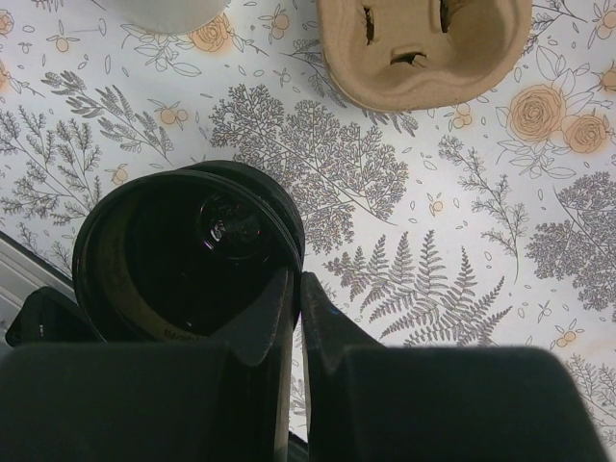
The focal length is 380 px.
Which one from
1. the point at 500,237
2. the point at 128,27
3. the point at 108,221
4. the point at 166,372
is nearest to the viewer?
the point at 166,372

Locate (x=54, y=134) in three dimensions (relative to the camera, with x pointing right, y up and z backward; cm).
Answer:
(-19.1, 7.8, -29.0)

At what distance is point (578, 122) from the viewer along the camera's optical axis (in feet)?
0.880

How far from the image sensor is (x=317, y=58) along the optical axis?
0.871 ft

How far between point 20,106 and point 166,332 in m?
0.235

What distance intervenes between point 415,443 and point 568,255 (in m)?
0.335

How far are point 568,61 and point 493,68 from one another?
11.3 cm

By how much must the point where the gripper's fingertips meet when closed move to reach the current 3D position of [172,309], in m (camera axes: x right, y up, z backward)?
(-0.063, -0.020, -0.041)

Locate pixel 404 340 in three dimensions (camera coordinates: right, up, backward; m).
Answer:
(0.089, -0.090, -0.322)

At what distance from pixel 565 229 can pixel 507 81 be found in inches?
4.83

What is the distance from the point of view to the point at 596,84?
261 mm

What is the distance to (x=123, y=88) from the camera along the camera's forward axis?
278 mm

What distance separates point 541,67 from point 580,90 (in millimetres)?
33

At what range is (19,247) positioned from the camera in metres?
0.318

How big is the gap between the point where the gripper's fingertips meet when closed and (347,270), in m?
0.164

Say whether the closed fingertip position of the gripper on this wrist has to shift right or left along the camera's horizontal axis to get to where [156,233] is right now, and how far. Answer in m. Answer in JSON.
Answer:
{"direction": "left", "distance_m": 0.074}

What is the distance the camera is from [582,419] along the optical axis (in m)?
0.029

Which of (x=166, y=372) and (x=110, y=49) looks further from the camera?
(x=110, y=49)

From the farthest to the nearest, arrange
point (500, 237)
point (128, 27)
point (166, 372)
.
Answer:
point (500, 237)
point (128, 27)
point (166, 372)

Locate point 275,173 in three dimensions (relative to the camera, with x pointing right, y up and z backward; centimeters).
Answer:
(-1.9, 4.6, -28.9)

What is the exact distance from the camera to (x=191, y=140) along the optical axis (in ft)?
0.936

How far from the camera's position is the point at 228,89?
274 millimetres

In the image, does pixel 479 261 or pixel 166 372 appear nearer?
pixel 166 372

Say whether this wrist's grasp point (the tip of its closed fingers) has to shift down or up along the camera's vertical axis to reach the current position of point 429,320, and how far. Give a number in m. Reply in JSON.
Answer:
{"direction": "down", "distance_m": 0.054}

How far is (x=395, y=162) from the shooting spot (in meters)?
0.282

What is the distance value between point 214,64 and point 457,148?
188mm
